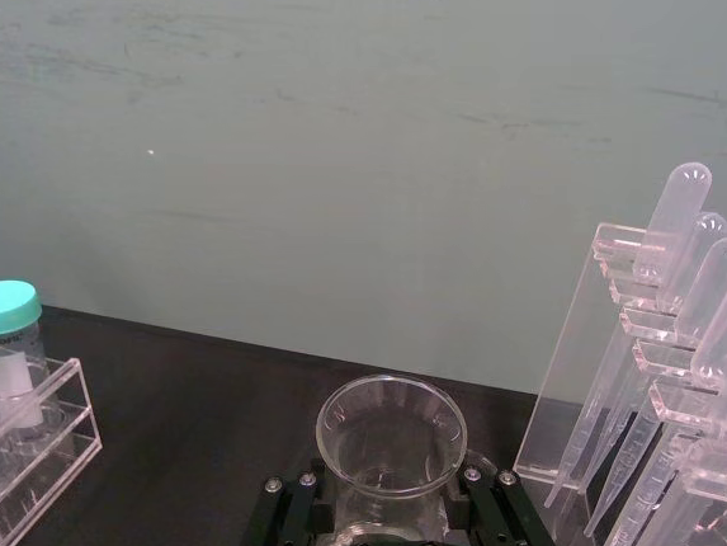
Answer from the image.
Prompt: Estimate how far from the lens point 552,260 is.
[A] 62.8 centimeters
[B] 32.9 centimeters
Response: A

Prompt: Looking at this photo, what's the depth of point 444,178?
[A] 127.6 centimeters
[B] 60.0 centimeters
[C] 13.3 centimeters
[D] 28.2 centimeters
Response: B

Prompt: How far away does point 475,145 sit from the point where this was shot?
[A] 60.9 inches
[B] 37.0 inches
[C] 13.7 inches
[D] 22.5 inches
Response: D

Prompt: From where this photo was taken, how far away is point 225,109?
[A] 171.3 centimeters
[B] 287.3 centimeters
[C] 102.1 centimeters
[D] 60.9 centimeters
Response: D

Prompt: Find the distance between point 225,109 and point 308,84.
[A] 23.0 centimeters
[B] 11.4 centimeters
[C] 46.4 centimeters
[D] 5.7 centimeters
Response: B

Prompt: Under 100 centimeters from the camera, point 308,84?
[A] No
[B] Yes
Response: B

